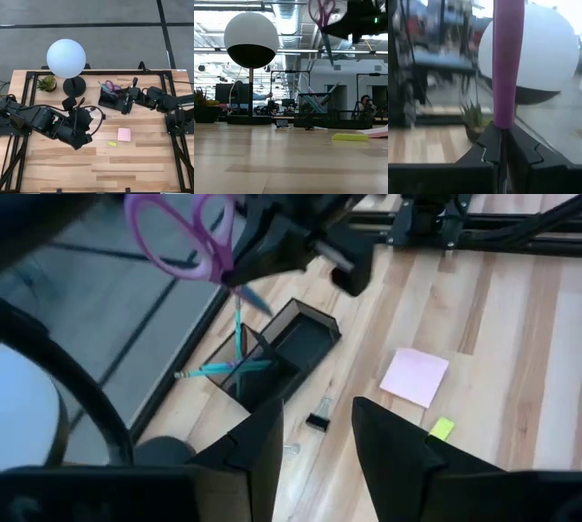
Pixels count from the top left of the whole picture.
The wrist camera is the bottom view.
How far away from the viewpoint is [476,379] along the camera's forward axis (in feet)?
1.38

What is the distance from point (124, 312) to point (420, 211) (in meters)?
2.28

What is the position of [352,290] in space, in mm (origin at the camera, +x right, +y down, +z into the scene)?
(55, -64, 273)

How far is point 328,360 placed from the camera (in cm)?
50.9

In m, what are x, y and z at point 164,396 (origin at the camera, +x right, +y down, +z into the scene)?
(-0.252, 0.070, 0.573)

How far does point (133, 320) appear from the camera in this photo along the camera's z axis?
2143 millimetres

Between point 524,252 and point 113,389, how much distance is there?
6.898ft

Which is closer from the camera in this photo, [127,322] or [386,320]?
[386,320]

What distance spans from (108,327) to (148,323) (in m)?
0.38

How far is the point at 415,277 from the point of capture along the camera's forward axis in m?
0.54

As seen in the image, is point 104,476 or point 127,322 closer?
point 104,476

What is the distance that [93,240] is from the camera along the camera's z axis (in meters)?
2.95

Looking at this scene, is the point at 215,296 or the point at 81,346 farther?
the point at 81,346

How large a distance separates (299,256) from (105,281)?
9.274 feet

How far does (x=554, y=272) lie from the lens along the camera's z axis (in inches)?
18.18

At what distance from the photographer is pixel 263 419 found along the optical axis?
83mm

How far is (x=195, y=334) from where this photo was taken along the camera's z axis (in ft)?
2.00
